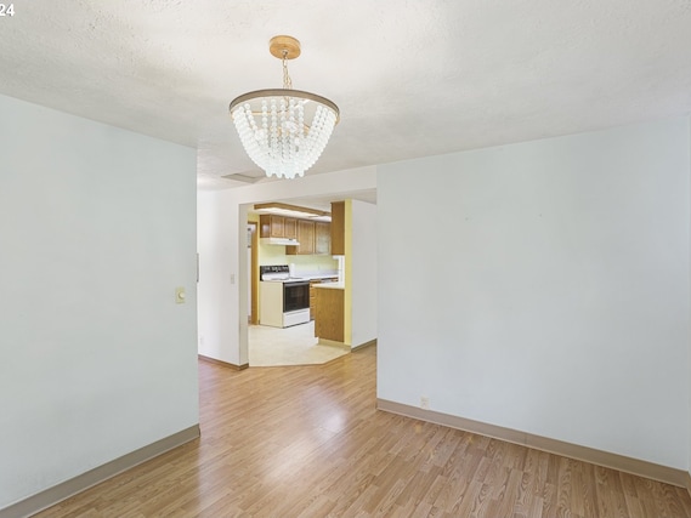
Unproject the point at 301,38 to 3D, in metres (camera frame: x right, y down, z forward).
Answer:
(-0.17, -0.88, 1.49)

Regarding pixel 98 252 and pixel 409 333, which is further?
pixel 409 333

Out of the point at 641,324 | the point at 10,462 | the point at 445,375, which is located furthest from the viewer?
the point at 445,375

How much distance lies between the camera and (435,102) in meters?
2.12

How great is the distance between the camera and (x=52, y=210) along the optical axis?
7.44 feet

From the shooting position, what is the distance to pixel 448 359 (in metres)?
3.21

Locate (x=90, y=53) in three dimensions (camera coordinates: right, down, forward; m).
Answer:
(-1.10, -0.89, 1.62)

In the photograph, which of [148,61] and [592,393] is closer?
[148,61]

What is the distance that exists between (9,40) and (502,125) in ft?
8.55

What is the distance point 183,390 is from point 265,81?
2412mm

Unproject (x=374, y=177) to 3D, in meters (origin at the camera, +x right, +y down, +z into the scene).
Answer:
(0.28, -0.79, 3.62)

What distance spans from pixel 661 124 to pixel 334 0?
2.36 m

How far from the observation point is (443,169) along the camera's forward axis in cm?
322

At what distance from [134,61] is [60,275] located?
4.66 ft

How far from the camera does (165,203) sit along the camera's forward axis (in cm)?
290

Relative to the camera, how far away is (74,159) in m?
2.37

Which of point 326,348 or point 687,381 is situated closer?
point 687,381

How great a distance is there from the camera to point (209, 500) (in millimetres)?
2242

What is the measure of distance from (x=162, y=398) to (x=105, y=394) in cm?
43

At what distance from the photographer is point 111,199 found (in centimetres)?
255

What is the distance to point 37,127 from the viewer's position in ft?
7.21

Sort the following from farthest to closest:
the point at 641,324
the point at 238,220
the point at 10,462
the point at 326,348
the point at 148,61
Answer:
the point at 326,348
the point at 238,220
the point at 641,324
the point at 10,462
the point at 148,61

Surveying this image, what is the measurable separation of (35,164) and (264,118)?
5.68 feet
